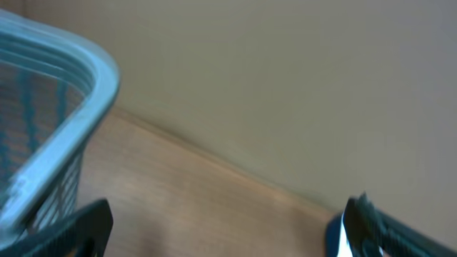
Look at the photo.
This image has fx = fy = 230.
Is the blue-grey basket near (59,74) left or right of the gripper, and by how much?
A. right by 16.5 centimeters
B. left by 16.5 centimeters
B
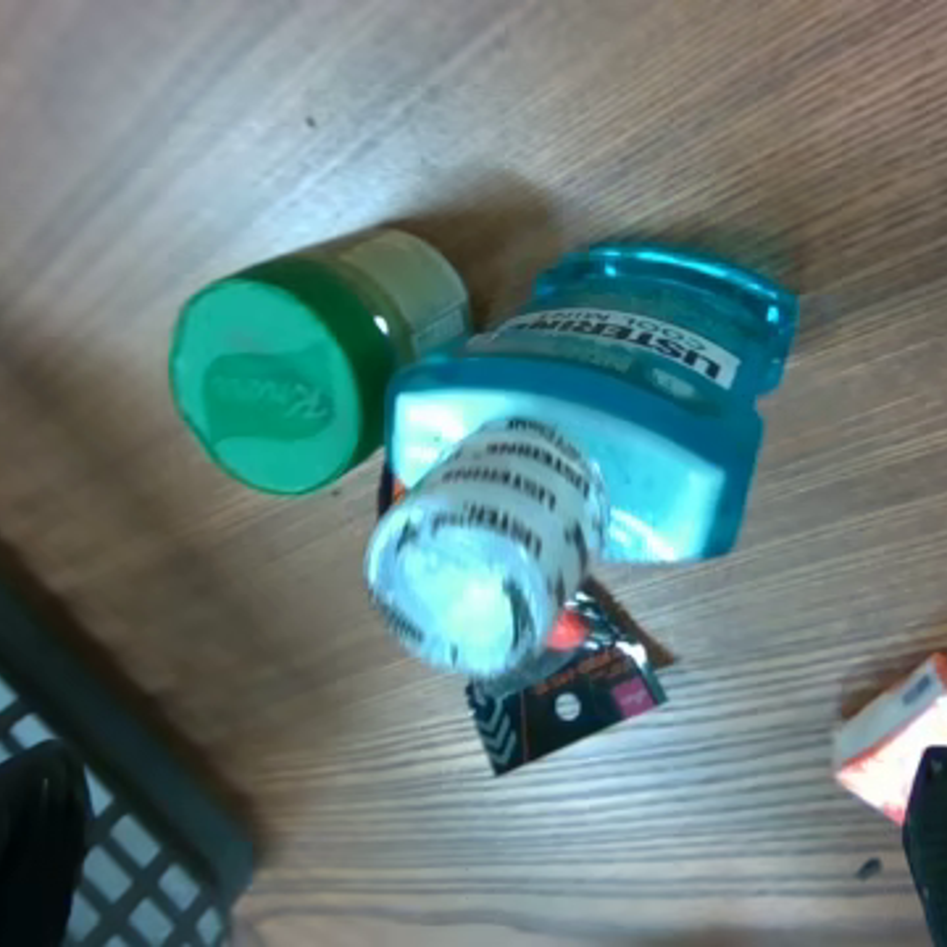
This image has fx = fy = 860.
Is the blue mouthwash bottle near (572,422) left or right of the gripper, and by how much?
Right by 1.3 centimeters.
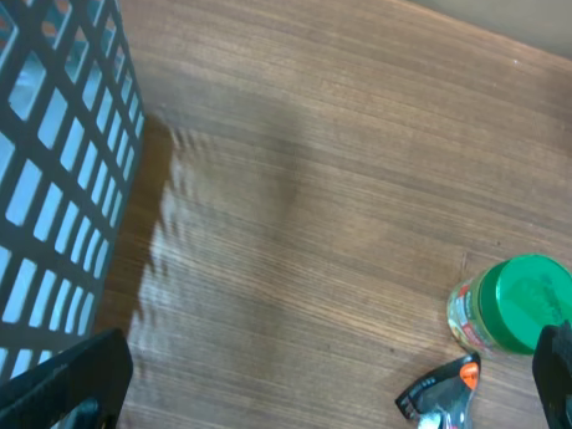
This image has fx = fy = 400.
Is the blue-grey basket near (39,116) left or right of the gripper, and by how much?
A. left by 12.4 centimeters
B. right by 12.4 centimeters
A
